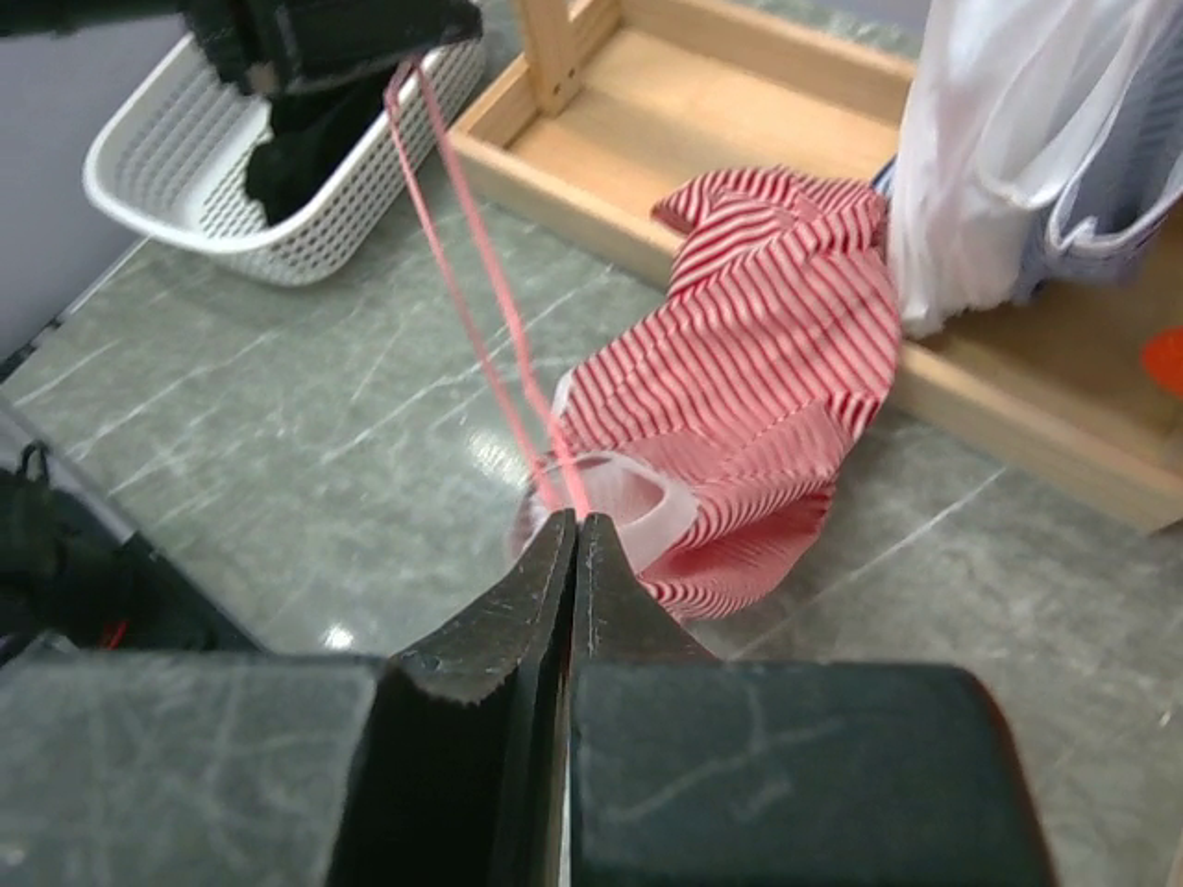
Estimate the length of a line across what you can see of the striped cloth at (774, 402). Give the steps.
True span ≈ 16.3 cm
Endpoints: (628, 331), (854, 441)
Span in the image = √((854 − 628)² + (441 − 331)²) = 251 px
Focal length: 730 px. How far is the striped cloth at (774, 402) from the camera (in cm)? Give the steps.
Depth = focal length × true span ÷ span in the image = 730 × 16.3 ÷ 251 = 47.4 cm
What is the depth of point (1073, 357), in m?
0.48
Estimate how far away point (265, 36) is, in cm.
22.9
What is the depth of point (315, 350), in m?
0.58
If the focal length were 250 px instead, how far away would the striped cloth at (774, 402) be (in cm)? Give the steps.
Depth = focal length × true span ÷ span in the image = 250 × 16.3 ÷ 251 = 16.2 cm
